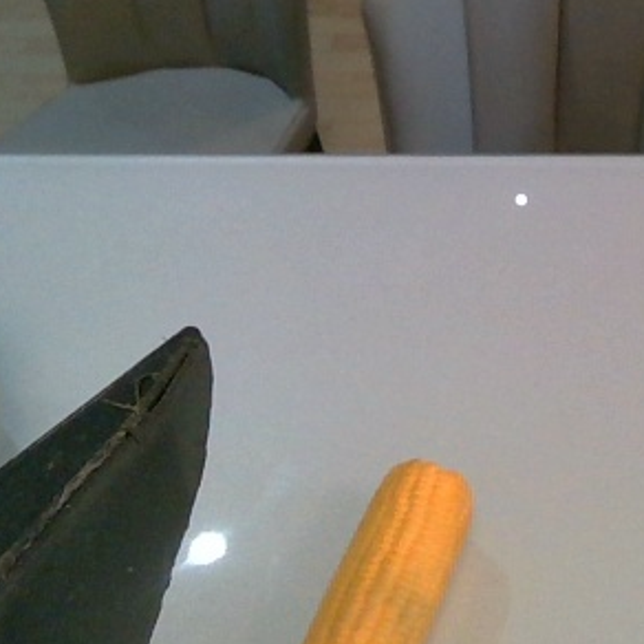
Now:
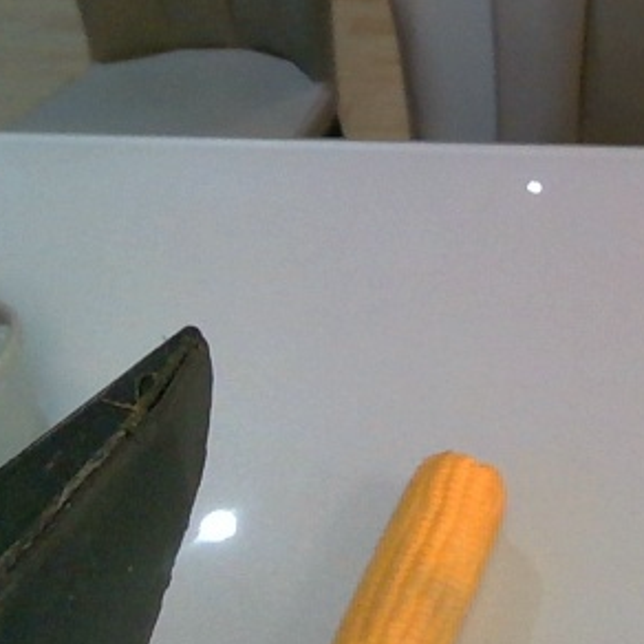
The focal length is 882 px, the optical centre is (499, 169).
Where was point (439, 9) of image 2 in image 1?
[412, 24]
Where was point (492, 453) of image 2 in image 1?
[462, 462]
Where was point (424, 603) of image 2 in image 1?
[388, 611]
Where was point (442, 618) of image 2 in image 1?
[407, 626]
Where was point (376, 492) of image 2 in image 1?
[344, 504]
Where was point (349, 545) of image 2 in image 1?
[317, 557]
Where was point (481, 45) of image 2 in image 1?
[455, 58]
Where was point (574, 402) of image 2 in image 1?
[544, 409]
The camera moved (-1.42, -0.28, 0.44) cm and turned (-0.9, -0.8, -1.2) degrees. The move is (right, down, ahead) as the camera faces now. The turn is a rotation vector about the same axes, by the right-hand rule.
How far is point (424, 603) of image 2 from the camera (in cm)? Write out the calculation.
Match in image 1: (388, 611)
Lens distortion: small
With the camera's turn undone = (388, 611) rotated by (0.9, 0.8, 1.2) degrees = (392, 591)
Disparity in x = 392 - 424 = -32 px
Pixels from centre = 392 - 499 = -107 px
Depth = (focal length * move right - pixels from centre * move ahead) / disparity = (882 * (-1.42) - (-107) * 0.44) / (-32) = (-1252.44 - (-47.08)) / (-32) = -1205.36 / (-32) = 37.7 cm
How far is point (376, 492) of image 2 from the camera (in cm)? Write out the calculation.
Match in image 1: (344, 504)
Lens distortion: small
With the camera's turn undone = (344, 504) rotated by (0.9, 0.8, 1.2) degrees = (351, 484)
Disparity in x = 351 - 376 = -25 px
Pixels from centre = 351 - 499 = -148 px
Depth = (focal length * move right - pixels from centre * move ahead) / disparity = (882 * (-1.42) - (-148) * 0.44) / (-25) = (-1252.44 - (-65.12)) / (-25) = -1187.32 / (-25) = 47.5 cm
